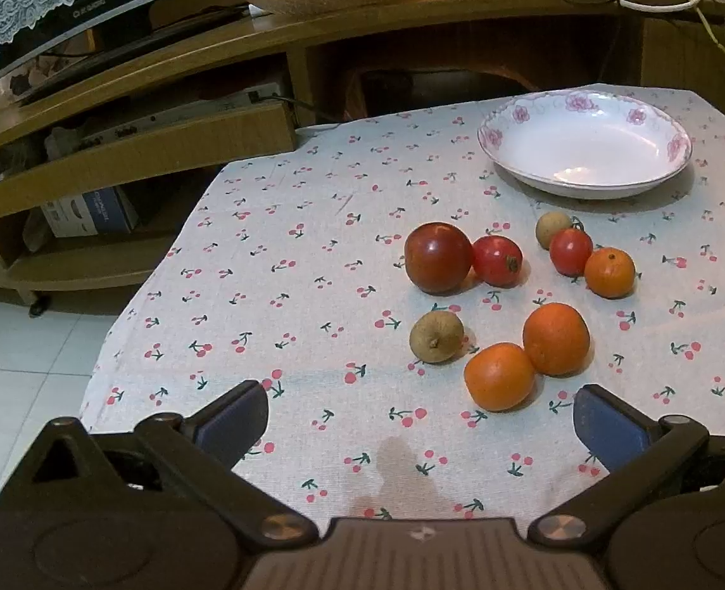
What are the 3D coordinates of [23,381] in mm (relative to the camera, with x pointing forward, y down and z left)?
(691, 161, 627)

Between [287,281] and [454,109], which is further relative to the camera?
[454,109]

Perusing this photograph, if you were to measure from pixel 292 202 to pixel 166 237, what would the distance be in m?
0.372

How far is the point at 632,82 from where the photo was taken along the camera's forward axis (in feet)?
1.504

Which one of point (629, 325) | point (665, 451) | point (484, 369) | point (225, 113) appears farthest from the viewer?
point (225, 113)

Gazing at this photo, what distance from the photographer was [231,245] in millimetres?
368

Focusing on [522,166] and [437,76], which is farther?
[437,76]

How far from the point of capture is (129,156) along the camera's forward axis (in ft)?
1.691

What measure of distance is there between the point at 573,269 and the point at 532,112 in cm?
20.8

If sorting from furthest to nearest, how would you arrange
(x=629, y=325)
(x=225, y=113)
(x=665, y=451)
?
(x=225, y=113) → (x=629, y=325) → (x=665, y=451)

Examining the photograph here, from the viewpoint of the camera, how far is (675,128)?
31.4 cm

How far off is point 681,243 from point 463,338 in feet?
0.566

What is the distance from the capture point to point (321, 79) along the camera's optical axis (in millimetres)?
503

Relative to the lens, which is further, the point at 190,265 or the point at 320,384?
the point at 190,265

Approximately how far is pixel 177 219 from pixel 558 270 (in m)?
0.613

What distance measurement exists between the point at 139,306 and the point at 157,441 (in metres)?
0.282

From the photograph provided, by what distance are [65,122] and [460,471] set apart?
0.640 metres

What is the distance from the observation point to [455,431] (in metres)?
0.214

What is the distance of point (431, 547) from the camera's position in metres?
0.057

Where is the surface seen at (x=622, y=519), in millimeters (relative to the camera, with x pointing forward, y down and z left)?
(57, 35, -38)

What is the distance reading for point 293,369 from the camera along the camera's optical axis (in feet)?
0.860

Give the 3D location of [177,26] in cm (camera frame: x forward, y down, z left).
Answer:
(63.0, -42.3, 31.2)

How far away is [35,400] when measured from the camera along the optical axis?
65.1cm
